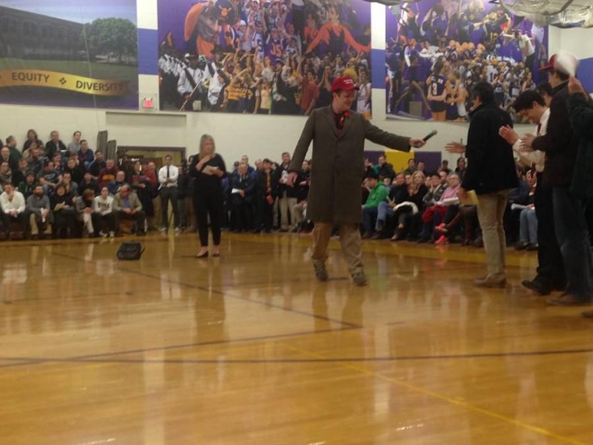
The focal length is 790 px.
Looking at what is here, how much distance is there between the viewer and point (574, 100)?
4.89 m

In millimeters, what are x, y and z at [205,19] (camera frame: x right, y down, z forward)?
(-2321, -5162, 20016)

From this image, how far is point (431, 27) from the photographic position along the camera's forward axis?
23266 millimetres

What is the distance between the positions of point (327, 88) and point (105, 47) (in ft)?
20.1

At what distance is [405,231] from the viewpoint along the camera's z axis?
513 inches

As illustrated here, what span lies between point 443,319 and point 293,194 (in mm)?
11215

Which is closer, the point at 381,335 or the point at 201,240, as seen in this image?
the point at 381,335

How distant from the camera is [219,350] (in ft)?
13.4

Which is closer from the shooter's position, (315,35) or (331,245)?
(331,245)

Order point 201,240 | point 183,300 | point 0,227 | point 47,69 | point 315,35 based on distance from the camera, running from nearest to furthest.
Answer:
point 183,300 < point 201,240 < point 0,227 < point 47,69 < point 315,35

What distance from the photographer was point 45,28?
18.1m

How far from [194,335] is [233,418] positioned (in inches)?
66.8

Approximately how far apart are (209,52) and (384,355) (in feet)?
56.2

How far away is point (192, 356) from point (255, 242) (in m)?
8.73

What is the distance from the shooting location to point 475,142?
21.2 feet

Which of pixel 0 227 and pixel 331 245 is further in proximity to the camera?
pixel 0 227

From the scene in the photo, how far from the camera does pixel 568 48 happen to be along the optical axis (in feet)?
81.9

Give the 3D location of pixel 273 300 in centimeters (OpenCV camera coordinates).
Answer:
(-17, 59, 593)

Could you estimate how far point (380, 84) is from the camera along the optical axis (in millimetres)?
22594

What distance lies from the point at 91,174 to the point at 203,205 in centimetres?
790

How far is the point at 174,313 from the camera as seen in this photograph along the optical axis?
5.30 meters

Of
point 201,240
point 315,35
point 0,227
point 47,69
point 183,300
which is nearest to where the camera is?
point 183,300

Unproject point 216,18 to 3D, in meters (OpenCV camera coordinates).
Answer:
(-2.05, -5.22, 20.16)
